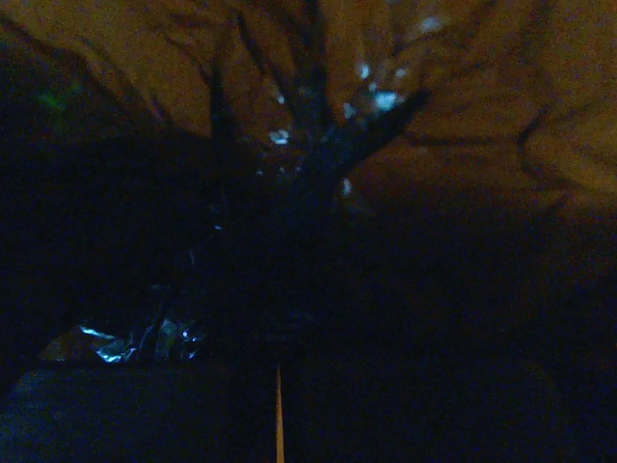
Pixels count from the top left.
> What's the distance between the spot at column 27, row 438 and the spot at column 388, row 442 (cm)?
2.7
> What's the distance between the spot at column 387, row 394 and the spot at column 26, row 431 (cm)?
2.8
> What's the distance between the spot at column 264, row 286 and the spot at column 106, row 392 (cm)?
6.7
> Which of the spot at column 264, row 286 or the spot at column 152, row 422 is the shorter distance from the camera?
spot at column 152, row 422
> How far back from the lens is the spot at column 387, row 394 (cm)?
3.3
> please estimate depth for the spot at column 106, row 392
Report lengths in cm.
3.2
